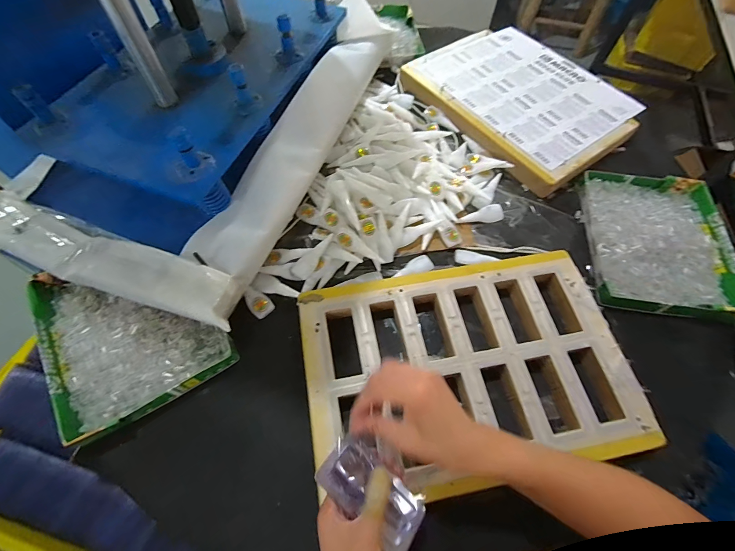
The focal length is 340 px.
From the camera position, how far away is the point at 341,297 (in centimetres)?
47.8

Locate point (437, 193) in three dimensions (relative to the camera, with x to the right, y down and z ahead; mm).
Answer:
(119, -140, 575)

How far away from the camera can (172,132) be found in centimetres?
46.3

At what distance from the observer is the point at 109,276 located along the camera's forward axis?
443 mm

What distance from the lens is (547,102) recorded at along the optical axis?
69.2 centimetres

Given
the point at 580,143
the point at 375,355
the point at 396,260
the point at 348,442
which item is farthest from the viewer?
the point at 580,143

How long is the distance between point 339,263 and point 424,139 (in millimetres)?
307

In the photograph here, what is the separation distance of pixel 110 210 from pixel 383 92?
55.6 cm

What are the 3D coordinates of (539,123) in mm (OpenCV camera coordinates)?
(333, -294, 657)

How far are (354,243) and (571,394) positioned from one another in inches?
14.07

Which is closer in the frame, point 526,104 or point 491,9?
point 526,104

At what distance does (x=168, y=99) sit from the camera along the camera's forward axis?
18.83 inches

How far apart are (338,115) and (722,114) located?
235.3 centimetres

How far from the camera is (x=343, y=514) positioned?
30.8cm

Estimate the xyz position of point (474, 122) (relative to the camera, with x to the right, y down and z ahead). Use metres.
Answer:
(0.209, -0.297, 0.658)

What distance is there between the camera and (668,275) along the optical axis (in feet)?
1.739

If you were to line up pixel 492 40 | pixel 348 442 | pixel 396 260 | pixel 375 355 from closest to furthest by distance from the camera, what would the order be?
pixel 348 442 → pixel 375 355 → pixel 396 260 → pixel 492 40

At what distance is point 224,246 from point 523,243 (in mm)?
472

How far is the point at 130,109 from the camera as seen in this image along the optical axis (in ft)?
1.582

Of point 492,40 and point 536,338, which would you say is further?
point 492,40

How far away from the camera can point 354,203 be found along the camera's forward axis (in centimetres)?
56.0

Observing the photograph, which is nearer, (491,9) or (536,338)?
(536,338)

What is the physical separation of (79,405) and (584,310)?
68.2cm
